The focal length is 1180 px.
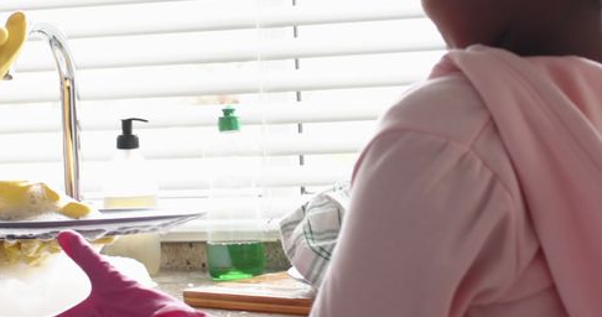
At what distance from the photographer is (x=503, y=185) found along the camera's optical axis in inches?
28.5

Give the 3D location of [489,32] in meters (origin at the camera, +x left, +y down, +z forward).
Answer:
(-0.13, -0.09, 0.81)

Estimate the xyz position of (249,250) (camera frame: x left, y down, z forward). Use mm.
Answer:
(77, 137, 1765)

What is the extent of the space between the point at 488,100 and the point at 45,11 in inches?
52.6

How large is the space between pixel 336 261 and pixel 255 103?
1.11 meters

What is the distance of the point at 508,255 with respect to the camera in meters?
0.73

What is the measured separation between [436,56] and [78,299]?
2.10 feet

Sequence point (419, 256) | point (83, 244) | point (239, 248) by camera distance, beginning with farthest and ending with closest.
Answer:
1. point (239, 248)
2. point (83, 244)
3. point (419, 256)

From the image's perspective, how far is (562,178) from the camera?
739 mm

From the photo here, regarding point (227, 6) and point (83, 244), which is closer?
point (83, 244)

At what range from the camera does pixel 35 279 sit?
4.88 ft

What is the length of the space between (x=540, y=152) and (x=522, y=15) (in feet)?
0.36

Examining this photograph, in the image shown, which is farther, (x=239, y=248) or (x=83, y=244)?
(x=239, y=248)

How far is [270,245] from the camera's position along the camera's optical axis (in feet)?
6.04

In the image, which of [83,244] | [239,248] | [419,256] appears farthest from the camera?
[239,248]

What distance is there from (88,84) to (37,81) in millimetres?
98

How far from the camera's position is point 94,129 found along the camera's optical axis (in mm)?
1910

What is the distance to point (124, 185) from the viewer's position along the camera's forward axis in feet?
5.68

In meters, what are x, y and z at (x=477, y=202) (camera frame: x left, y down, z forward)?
(-0.11, 0.03, 0.72)

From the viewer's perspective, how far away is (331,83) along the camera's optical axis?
1808 millimetres

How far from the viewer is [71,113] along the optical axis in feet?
5.35

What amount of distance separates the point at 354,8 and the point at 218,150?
300 mm
